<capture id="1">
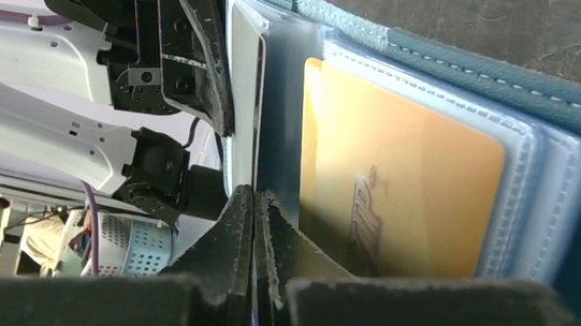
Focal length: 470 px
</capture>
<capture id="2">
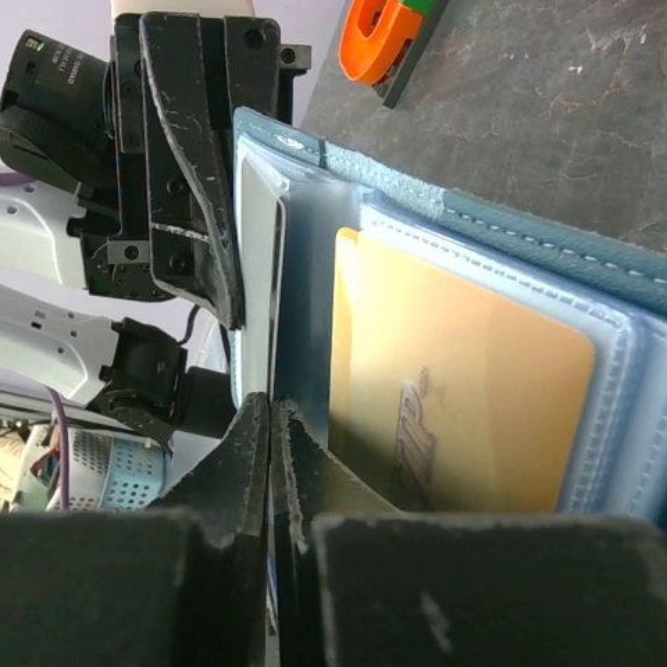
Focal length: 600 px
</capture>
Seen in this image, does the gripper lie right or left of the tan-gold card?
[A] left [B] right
A

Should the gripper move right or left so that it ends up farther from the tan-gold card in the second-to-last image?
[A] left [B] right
A

